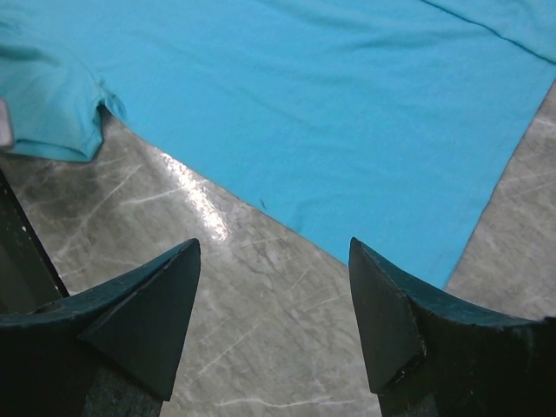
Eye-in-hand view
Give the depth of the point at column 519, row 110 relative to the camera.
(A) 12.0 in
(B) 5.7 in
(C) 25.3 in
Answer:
(A) 12.0 in
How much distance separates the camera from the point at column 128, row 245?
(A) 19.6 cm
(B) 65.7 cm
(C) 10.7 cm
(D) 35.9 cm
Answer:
(D) 35.9 cm
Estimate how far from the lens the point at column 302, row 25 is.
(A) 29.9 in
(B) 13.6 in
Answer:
(B) 13.6 in
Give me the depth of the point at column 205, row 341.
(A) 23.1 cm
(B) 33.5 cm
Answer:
(B) 33.5 cm
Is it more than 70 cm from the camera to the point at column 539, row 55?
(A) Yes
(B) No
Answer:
(B) No
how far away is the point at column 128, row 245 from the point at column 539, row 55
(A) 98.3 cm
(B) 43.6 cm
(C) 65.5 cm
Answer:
(B) 43.6 cm
